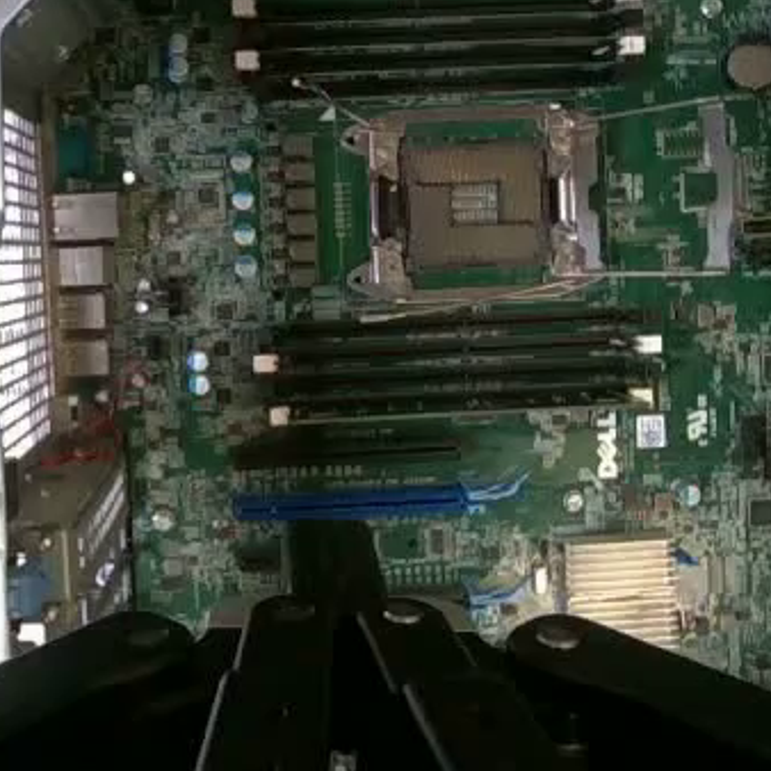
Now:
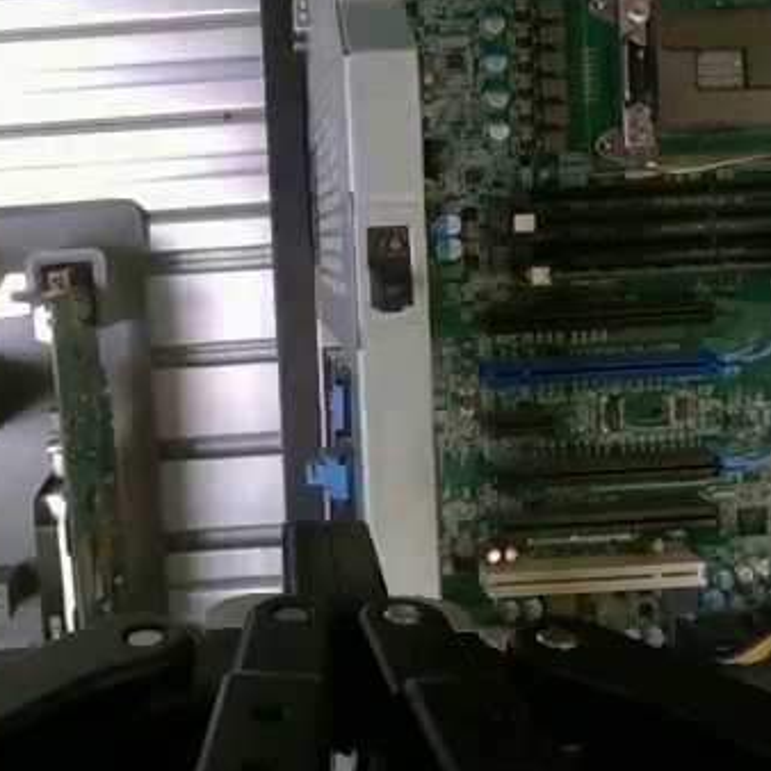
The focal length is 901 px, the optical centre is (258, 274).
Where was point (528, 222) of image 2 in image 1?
[268, 362]
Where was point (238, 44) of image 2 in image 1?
hidden
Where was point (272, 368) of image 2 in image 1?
hidden
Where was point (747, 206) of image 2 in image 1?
[500, 340]
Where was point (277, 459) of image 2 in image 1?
hidden
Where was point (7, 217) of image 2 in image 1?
out of view
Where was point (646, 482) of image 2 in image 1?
hidden
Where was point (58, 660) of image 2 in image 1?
on the gripper
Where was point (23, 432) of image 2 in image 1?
out of view
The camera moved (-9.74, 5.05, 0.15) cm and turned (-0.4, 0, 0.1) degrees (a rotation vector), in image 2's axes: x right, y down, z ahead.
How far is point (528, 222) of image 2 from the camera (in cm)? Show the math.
Match in image 1: (268, 362)
Lens distortion: small
With the camera's turn undone = (268, 362) rotated by (0.4, 0, -0.1) degrees = (268, 356)
Parallax in x = 268 − 528 = -260 px
Pixels from centre = 268 − 258 = 10 px
Depth = (focal length × move right − pixels from centre × move ahead) ÷ parallax = (901 × (-9.74) − 10 × 0.15) ÷ (-260) = (-8775.74 − 1.5) ÷ (-260) = -8777.24 ÷ (-260) = 33.8 cm
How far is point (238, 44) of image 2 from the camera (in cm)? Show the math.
Match in image 1: hidden, so can't triangulate
Estimated depth ≈ 37.6 cm
